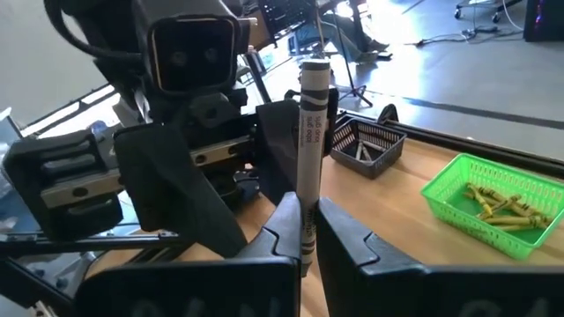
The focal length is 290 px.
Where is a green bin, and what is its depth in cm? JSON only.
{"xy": [509, 180], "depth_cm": 41.8}
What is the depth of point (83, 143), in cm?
14.2
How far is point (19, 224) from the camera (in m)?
1.387
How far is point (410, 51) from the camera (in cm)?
304.9
